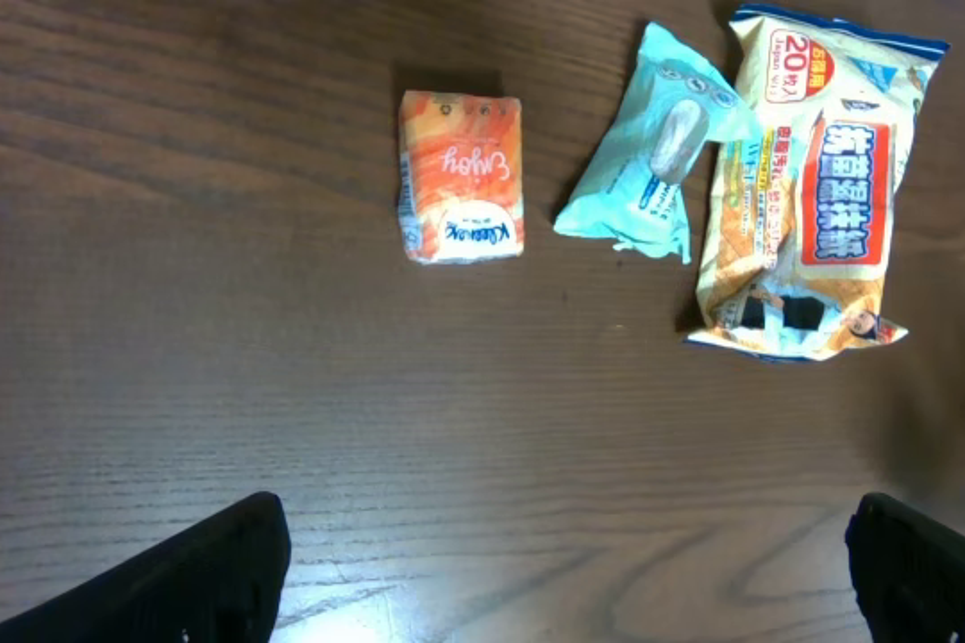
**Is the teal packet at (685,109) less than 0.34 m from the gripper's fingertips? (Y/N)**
Y

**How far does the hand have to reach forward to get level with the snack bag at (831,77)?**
about 0.26 m

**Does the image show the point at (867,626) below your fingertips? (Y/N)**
Y

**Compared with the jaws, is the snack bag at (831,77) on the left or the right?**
right

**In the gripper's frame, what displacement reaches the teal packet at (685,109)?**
right: 0.06 m, then up: 0.04 m, then forward: 0.24 m

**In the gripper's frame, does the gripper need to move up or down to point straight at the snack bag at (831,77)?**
up

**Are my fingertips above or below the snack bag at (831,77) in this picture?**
below

